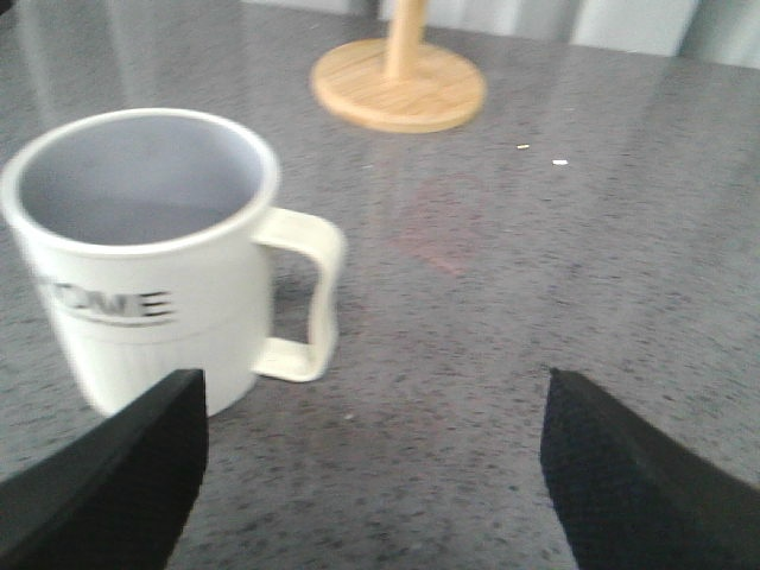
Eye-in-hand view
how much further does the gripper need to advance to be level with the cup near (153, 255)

5.8 centimeters

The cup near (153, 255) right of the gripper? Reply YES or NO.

NO

